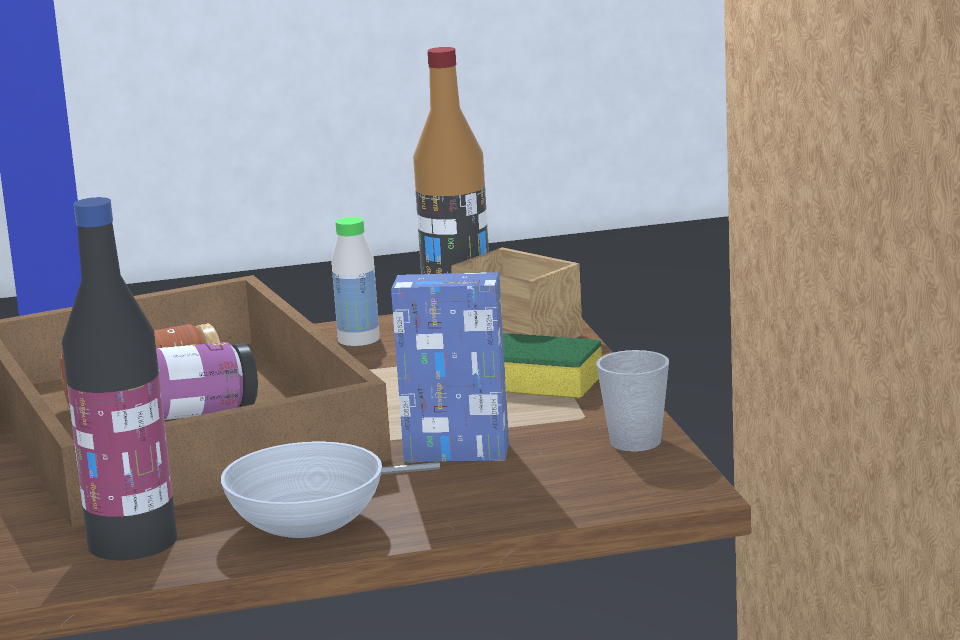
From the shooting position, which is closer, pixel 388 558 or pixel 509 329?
pixel 388 558

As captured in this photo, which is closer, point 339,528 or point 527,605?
point 339,528

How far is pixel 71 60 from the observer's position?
4.775m

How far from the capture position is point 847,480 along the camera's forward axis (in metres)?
2.149

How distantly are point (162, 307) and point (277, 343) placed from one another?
0.138 m

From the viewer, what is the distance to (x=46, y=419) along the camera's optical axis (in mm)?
1880

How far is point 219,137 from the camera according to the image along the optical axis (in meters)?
4.897

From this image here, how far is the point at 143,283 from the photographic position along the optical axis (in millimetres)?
4951

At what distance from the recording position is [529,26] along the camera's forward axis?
4.967 m

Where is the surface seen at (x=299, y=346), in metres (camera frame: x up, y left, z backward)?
(-0.027, 0.181, -2.111)

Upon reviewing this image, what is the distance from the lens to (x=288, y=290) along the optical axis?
483.2 cm

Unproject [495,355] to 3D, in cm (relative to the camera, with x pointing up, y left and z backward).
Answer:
(-3.2, -1.4, -189.1)

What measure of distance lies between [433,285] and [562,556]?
0.911 ft

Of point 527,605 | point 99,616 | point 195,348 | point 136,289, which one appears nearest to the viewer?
point 99,616

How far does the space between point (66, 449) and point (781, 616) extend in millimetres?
953

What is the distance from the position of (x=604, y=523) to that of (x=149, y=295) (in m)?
0.666

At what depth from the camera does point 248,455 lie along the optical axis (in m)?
1.841
